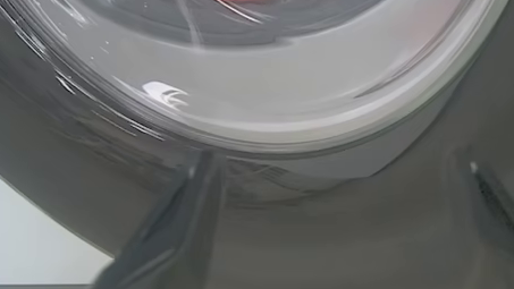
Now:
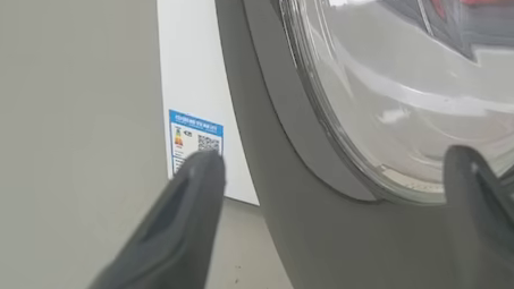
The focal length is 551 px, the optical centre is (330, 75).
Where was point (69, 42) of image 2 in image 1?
out of view
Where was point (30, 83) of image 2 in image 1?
out of view
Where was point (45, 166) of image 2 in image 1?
out of view
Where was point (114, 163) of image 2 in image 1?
out of view
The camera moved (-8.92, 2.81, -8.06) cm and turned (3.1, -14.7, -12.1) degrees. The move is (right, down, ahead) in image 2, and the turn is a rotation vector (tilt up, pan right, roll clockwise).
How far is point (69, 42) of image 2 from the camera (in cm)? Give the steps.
Match in image 1: out of view, so can't triangulate
Depth by eye ≈ 92.3 cm
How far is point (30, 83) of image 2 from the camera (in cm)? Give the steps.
Match in image 1: out of view, so can't triangulate
Depth by eye ≈ 82.7 cm
